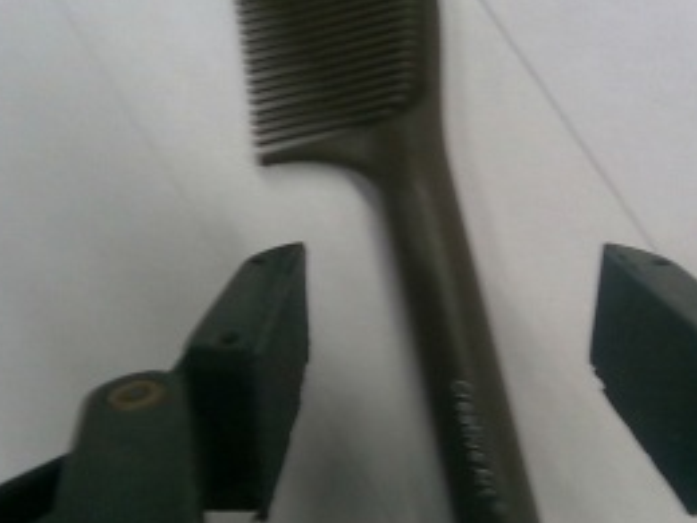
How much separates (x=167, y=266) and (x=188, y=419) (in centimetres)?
8.9

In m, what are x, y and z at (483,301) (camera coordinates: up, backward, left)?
(-0.010, -0.143, -0.034)

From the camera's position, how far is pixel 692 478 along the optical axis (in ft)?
0.229

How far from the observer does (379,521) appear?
14.2cm

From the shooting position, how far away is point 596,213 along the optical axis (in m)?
0.143

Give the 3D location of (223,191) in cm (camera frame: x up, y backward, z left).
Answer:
(1.7, -14.9, 3.1)

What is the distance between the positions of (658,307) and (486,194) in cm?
7.2

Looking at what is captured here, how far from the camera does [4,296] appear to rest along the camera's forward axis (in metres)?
0.150

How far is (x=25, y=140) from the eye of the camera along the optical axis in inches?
6.01

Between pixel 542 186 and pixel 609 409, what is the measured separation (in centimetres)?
5.8

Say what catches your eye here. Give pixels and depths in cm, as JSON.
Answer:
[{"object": "comb", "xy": [422, 194], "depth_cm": 14.1}]

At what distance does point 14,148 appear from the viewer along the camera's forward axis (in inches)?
6.01

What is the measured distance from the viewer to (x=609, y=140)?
144 millimetres

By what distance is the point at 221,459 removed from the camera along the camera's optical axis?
2.87 inches

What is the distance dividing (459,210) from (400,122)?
26 mm
